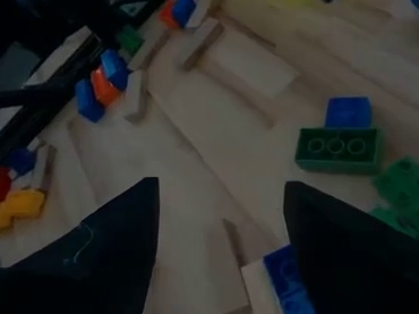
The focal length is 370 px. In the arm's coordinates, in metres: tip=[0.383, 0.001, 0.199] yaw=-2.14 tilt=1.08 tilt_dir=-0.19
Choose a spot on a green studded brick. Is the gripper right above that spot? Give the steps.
Green studded brick: pixel (337, 150)
Spot straight below the gripper: (380, 299)
Error right in the image ≈ 0.000 m
Error up in the image ≈ 0.112 m
Image right, in the arm's axes = (cos(yaw), sin(yaw)) = (cos(-2.14), sin(-2.14)) = (-0.539, -0.842)
Image up, in the arm's axes = (-sin(yaw), cos(yaw)) = (0.842, -0.539)
Move = error right · image right + error up · image up = 0.000 · (-0.539, -0.842) + 0.112 · (0.842, -0.539) = (0.094, -0.060) m
Target = tip + move = (0.383, 0.001) + (0.094, -0.060) = (0.477, -0.059) m
Distance to move = √(0.094² + (-0.060)²) = 0.112 m
Lined up (within 0.02 m)? 0.112 ≥ 0.02, so no
